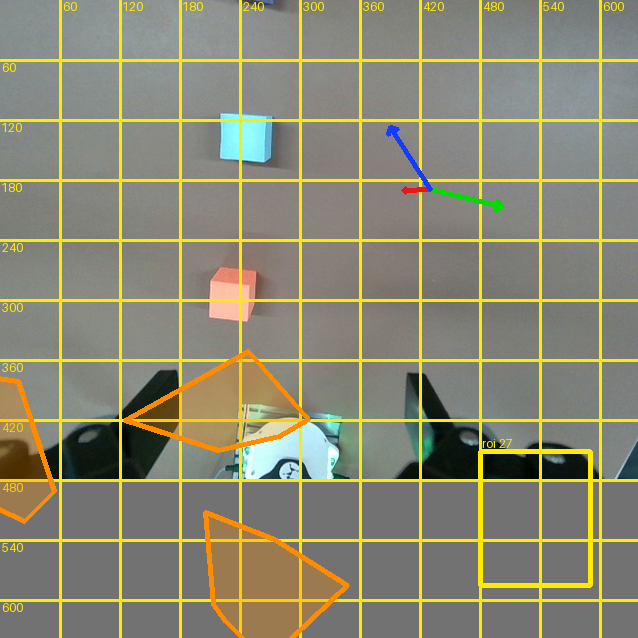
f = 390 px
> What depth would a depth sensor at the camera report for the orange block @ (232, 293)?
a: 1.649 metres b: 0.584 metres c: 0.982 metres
b: 0.584 metres
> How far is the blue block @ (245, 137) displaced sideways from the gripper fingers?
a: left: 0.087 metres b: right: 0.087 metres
a: left: 0.087 metres
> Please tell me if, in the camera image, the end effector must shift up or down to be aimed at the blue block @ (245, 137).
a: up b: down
a: up
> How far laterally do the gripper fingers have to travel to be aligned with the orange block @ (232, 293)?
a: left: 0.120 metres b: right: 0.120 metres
a: left: 0.120 metres
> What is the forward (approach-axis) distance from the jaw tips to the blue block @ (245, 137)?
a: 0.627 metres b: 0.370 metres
b: 0.370 metres
